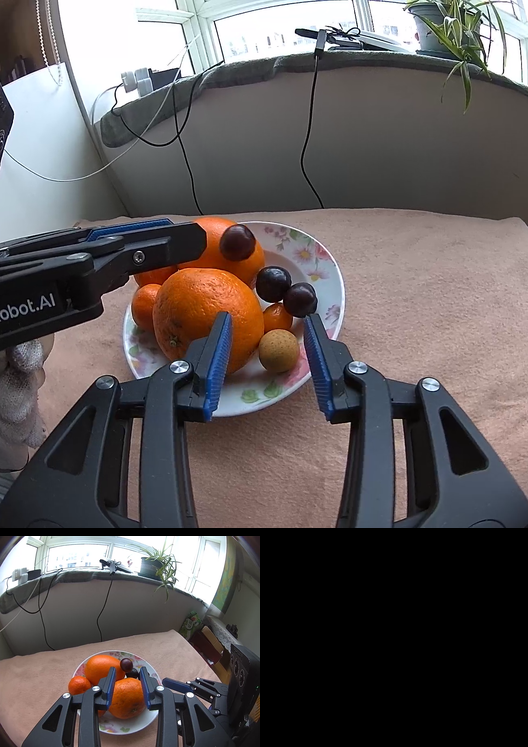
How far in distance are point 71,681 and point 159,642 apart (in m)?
0.31

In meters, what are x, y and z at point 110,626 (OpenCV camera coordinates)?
(-0.076, -0.077, 0.437)

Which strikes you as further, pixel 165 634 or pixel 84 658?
pixel 165 634

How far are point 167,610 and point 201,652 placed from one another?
1.593 feet

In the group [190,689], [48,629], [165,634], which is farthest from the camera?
[165,634]

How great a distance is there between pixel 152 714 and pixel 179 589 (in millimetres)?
610

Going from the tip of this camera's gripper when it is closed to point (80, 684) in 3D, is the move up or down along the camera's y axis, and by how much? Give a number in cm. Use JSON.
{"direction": "down", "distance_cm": 2.7}

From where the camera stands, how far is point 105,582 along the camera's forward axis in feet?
0.99

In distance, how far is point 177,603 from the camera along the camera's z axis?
0.55 metres

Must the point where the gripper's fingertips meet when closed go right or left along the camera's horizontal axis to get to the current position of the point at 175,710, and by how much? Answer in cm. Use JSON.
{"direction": "right", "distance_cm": 3.3}

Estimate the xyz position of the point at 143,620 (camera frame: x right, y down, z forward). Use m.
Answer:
(0.078, -0.122, 0.509)

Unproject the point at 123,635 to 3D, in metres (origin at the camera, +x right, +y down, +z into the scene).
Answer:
(-0.021, -0.045, 0.516)

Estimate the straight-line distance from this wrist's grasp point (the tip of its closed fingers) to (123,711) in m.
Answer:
0.06

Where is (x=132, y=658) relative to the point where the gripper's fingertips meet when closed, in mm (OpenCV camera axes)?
(11, 0, 103)

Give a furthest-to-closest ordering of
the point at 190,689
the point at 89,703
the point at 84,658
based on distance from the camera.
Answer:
the point at 84,658, the point at 190,689, the point at 89,703

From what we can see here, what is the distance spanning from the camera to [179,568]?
1165 millimetres

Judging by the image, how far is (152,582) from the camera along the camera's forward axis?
37.8 centimetres

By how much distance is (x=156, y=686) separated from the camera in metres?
0.08

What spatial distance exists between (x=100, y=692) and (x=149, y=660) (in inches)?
8.57

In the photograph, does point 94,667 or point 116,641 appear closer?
point 94,667

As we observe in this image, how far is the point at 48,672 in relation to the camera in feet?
0.58

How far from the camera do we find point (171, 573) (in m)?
0.28

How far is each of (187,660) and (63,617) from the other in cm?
47.1

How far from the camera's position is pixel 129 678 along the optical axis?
0.491 ft

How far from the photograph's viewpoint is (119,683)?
0.14 meters

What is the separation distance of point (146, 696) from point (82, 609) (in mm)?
351

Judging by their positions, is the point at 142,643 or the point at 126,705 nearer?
the point at 126,705
